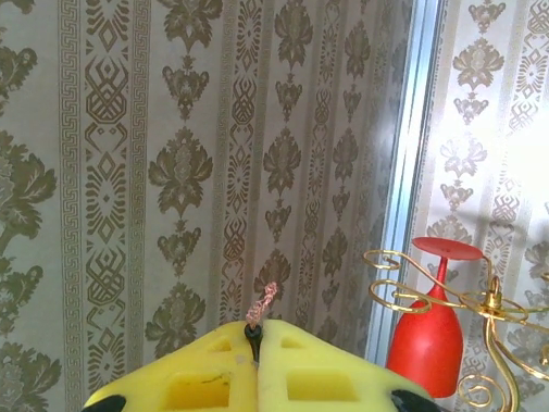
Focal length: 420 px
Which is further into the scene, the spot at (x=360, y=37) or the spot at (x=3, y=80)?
the spot at (x=360, y=37)
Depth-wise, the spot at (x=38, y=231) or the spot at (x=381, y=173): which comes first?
the spot at (x=38, y=231)
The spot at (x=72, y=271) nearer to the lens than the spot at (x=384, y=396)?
no
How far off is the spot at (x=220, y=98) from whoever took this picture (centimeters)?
36.2 centimeters
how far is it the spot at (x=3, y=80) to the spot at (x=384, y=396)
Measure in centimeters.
25.2 centimeters
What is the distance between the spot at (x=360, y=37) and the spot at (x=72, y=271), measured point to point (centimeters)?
43.5 centimeters
